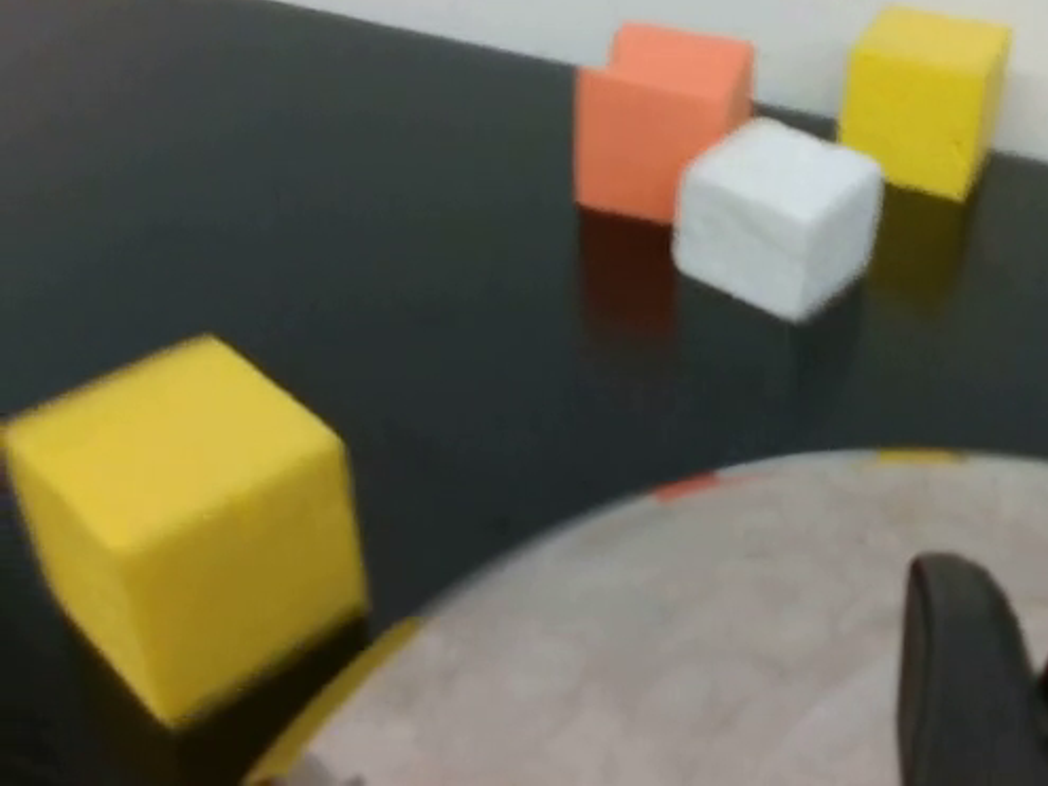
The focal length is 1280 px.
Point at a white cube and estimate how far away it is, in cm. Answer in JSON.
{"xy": [778, 217], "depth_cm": 28.1}
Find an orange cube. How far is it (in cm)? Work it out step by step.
Position in the image: (659, 119)
Edge pixels: (642, 222), (675, 30)
Apparent size = √((675 − 642)² + (222 − 30)²) = 195 px
True size ≈ 5.1 cm
Distance from the camera = focal length × true size / apparent size = 1280 × 5.1 / 195 = 33.5 cm
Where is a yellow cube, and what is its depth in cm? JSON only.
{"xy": [183, 509], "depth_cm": 17.5}
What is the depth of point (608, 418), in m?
0.257
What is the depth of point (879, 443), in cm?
25.6
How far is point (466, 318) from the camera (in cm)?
28.3
